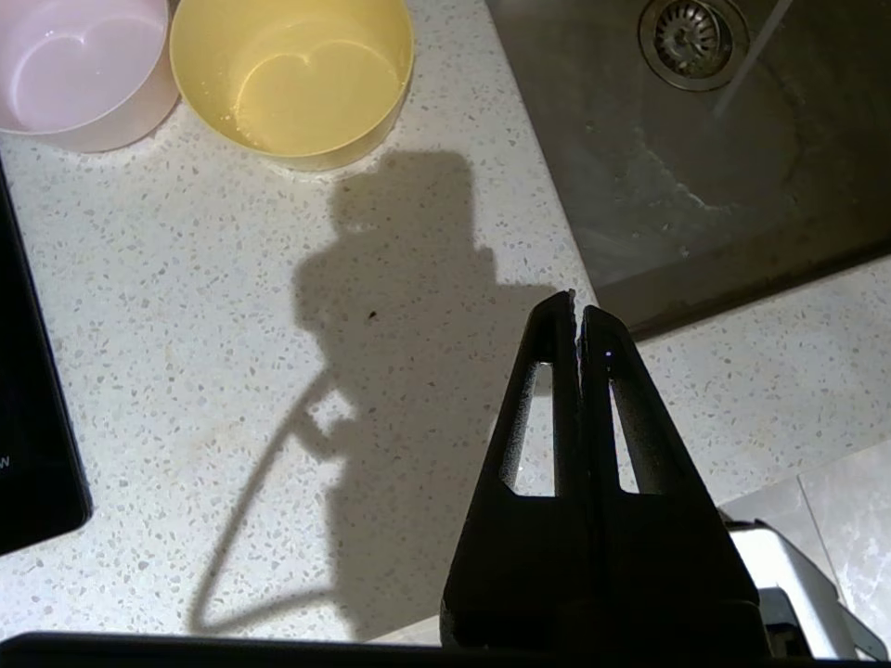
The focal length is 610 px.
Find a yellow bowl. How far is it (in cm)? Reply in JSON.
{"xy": [290, 66], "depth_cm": 34.6}
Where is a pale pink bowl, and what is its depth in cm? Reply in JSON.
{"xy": [47, 68], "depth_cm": 33.4}
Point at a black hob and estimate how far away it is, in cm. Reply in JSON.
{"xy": [2, 488], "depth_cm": 30.1}
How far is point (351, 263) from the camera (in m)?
0.34
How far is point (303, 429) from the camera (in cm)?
32.1
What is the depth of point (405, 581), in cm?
31.5
